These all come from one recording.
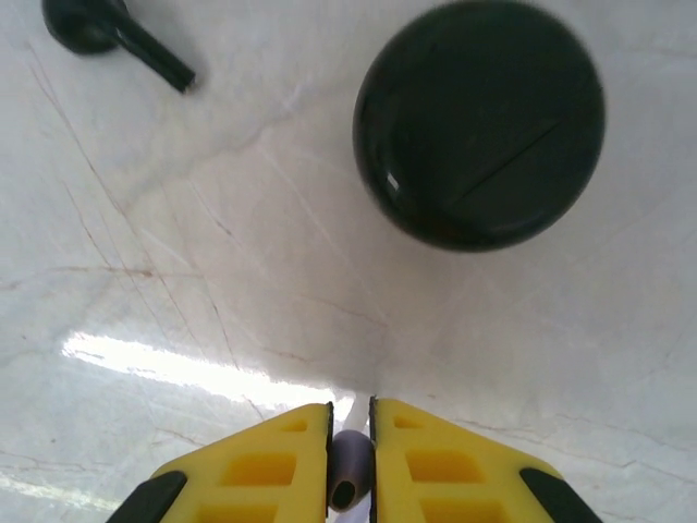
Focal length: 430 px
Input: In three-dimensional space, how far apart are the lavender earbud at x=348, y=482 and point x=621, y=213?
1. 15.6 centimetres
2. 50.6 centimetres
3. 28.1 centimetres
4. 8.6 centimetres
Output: 4. 8.6 centimetres
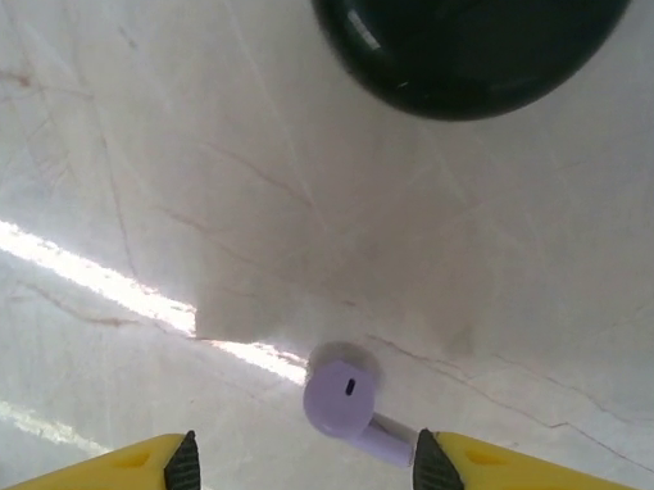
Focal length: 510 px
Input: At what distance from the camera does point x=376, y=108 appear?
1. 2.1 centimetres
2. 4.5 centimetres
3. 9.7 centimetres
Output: 3. 9.7 centimetres
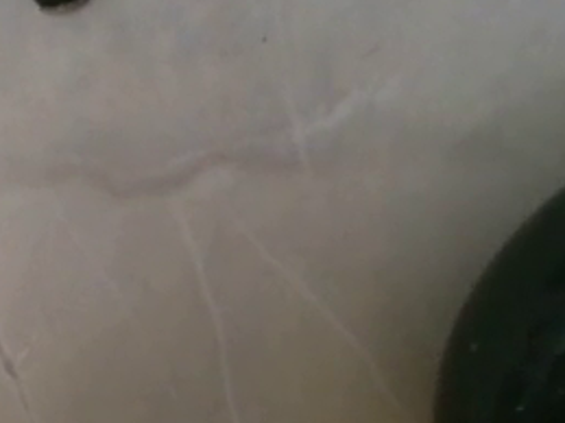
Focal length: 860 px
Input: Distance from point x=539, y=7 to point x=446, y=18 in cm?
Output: 0.7 centimetres
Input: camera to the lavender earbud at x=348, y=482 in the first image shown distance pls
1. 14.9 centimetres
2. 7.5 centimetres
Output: 2. 7.5 centimetres
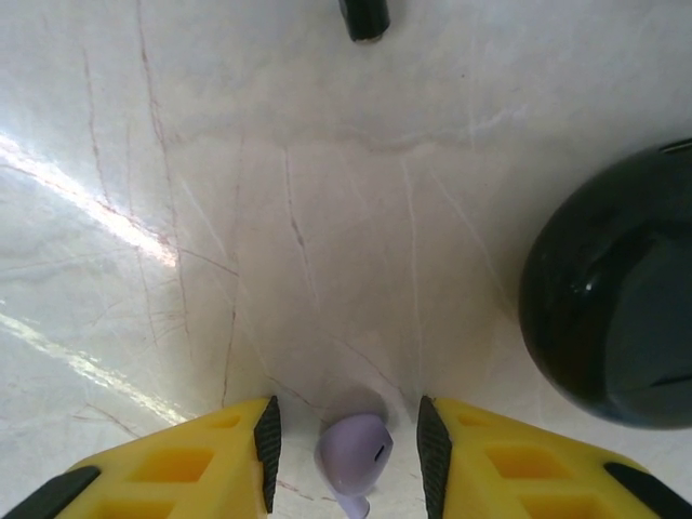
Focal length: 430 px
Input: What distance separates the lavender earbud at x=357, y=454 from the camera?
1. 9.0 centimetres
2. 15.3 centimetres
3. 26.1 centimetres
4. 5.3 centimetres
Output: 1. 9.0 centimetres
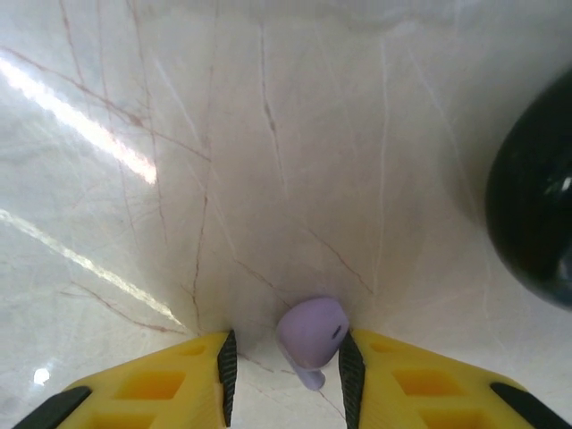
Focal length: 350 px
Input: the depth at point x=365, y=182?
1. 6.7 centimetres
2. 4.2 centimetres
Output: 1. 6.7 centimetres
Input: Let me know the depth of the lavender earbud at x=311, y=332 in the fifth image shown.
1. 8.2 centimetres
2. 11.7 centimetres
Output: 1. 8.2 centimetres
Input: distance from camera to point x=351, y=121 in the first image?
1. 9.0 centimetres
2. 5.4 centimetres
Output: 1. 9.0 centimetres
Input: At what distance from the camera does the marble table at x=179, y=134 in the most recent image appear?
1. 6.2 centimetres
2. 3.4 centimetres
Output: 1. 6.2 centimetres
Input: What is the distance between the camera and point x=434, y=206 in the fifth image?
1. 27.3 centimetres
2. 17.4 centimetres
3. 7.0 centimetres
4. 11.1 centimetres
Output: 3. 7.0 centimetres
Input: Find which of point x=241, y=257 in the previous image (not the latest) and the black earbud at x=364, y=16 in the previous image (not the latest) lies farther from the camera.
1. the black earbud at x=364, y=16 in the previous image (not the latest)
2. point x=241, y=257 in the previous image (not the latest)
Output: 2. point x=241, y=257 in the previous image (not the latest)
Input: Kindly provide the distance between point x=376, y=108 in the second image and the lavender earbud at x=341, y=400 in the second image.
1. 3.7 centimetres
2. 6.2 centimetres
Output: 2. 6.2 centimetres
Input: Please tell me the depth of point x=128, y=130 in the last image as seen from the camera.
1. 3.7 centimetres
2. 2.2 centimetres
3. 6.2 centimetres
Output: 3. 6.2 centimetres
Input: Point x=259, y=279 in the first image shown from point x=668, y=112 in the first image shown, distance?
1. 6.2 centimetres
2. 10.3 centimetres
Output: 2. 10.3 centimetres
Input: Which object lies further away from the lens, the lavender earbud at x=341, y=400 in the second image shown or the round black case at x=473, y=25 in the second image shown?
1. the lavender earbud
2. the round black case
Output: 1. the lavender earbud
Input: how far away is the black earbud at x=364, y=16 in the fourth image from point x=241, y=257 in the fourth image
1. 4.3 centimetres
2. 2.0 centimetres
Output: 1. 4.3 centimetres
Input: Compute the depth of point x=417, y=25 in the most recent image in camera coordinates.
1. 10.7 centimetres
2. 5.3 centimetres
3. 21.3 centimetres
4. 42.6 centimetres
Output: 2. 5.3 centimetres
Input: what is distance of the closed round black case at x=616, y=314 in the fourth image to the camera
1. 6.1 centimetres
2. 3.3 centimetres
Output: 1. 6.1 centimetres
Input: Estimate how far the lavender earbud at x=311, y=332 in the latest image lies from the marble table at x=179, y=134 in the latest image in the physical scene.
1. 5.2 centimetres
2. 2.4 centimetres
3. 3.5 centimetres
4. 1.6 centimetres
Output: 1. 5.2 centimetres
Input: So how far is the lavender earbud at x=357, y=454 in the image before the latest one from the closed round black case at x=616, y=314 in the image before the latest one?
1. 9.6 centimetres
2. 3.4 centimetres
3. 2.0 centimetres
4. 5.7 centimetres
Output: 4. 5.7 centimetres
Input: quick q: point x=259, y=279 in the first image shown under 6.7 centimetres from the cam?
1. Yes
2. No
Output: 2. No
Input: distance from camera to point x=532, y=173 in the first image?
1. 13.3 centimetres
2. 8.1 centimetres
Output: 2. 8.1 centimetres
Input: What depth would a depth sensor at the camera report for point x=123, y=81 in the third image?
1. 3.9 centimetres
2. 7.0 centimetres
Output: 2. 7.0 centimetres
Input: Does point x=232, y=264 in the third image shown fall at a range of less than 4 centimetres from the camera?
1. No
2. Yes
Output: 1. No
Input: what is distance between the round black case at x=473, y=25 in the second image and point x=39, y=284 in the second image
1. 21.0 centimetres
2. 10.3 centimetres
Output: 2. 10.3 centimetres
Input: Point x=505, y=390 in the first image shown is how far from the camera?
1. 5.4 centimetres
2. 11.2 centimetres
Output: 2. 11.2 centimetres
